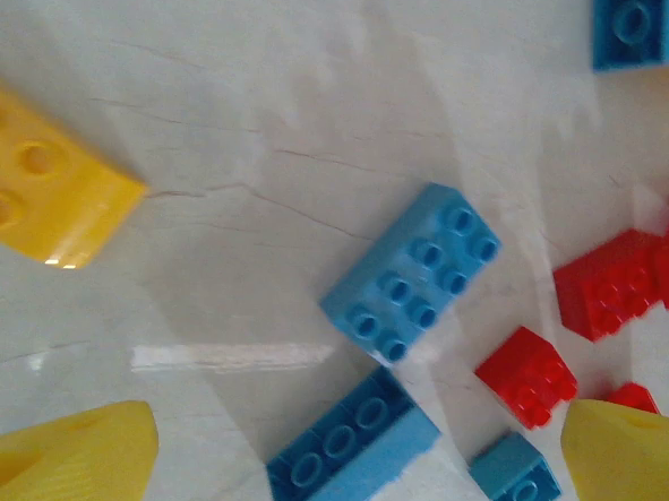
Side of the wider blue lego at [413, 274] the gripper is on (as seen in the image): left
Toward the wider blue lego at [413, 274], the long blue lego at [350, 446] must move in the image in this vertical direction: up.
